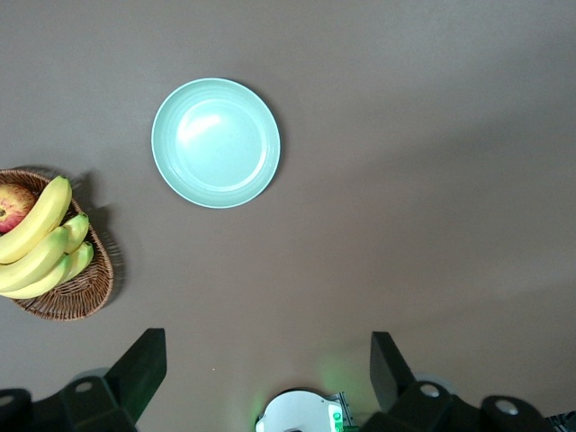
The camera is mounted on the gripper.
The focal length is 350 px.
### Depth of the brown wicker basket near (81, 297) from the viewer in cm? No need to be exact. Don't use digits.
sixty-three centimetres

### What's the distance between the point at (464, 275) and the brown wicker basket near (81, 297) in cm? No need to be exact. Don't use digits.
seventy-one centimetres

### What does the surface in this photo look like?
A plain, smooth grey surface

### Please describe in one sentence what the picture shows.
A light turquoise plate and a wicker basket holding bananas and a reddish apple rest on a grey surface, with the black fingers of a gripper and a white, rounded device visible at the bottom edge.

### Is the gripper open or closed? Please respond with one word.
Open

### how far away is the point at (525, 281) from the camera in this shot
Use cm. No need to be exact. Don't use digits.
sixty-six centimetres

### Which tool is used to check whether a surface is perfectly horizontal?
A spirit level

